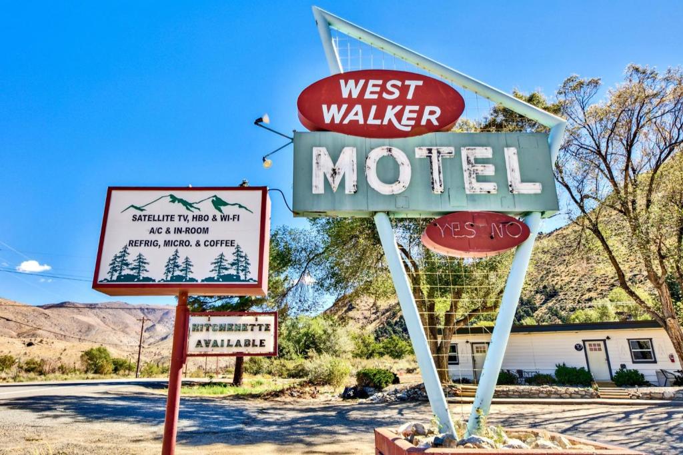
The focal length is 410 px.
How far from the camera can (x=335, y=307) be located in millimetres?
19812

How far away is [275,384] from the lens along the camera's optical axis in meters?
29.4

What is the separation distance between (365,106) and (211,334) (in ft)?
15.7

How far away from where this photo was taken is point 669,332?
1557 centimetres

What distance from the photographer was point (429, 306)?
20.9m

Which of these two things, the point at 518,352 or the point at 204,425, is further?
the point at 518,352

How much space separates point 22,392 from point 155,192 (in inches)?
845

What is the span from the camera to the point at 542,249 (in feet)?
62.8

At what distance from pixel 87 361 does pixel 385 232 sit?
176 ft

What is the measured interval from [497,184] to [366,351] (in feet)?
131

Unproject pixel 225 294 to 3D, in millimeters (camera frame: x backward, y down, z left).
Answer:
(-6016, 990, 1718)

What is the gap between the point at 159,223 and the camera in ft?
20.3

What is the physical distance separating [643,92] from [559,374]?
15.5 meters

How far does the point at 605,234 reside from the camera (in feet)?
54.7

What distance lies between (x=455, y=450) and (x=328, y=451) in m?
5.12

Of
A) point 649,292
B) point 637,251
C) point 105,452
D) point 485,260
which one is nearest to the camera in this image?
point 105,452

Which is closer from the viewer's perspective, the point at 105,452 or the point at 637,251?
the point at 105,452

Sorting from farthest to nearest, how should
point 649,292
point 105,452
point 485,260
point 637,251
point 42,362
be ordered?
point 42,362 → point 649,292 → point 485,260 → point 637,251 → point 105,452

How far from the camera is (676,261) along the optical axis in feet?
48.4

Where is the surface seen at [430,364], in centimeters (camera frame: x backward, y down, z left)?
(-657, 223, -144)

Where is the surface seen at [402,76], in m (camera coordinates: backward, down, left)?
(-7.68, -2.85, -1.16)

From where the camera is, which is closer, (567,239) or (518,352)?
(567,239)

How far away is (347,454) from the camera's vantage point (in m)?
8.64
